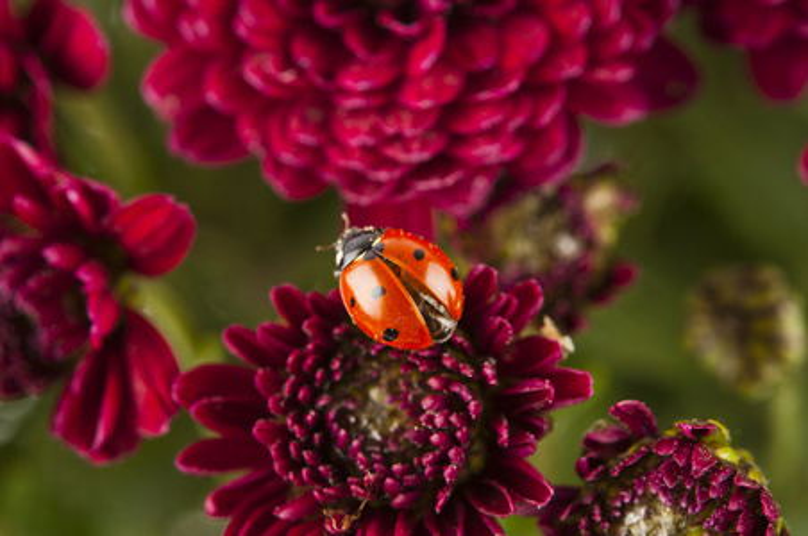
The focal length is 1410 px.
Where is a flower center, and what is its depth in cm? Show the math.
Location: (394, 427)
Edge pixels: (290, 477), (494, 386)
Apparent span = sqrt((494 - 290)^2 + (477 - 386)^2) = 223 px
True span ≈ 1.1 cm
Distance from the camera = focal length * true span / apparent span = 1410 * 1.1 / 223 = 7.0 cm
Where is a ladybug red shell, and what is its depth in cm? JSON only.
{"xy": [397, 286], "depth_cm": 7.0}
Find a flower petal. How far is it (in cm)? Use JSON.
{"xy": [149, 376], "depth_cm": 7.8}
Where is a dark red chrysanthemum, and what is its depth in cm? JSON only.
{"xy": [558, 242], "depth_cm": 8.8}
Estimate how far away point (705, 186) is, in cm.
10.2
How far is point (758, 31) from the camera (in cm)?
8.3
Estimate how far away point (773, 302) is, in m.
0.095
